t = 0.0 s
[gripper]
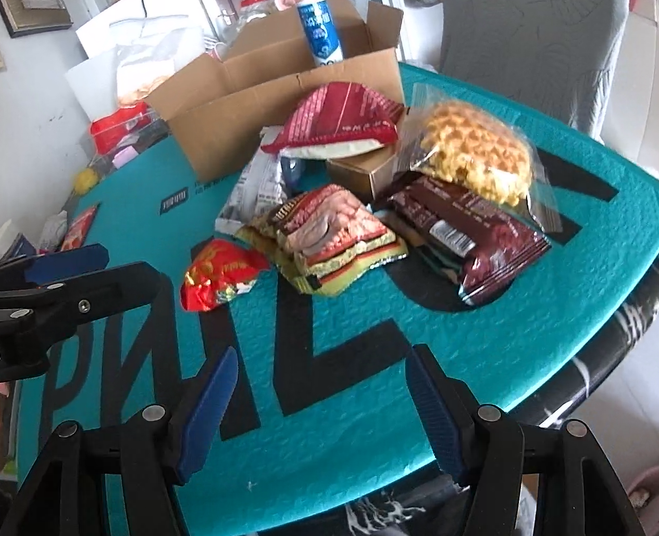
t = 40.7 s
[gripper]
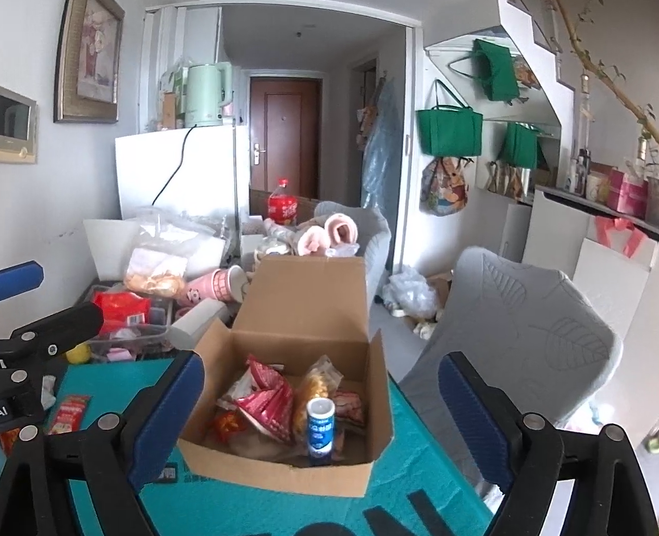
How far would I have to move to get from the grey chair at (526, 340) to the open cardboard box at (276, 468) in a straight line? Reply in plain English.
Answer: 19.0 inches
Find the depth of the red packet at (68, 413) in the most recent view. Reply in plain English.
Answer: Depth: 14.5 inches.
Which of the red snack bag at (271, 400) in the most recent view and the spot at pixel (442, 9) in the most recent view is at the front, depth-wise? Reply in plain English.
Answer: The red snack bag at (271, 400) in the most recent view is the nearer one.
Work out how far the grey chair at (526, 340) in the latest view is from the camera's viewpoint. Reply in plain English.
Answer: Looks like 20.1 inches.
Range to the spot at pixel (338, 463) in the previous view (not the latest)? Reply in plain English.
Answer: That's 4.9 inches.
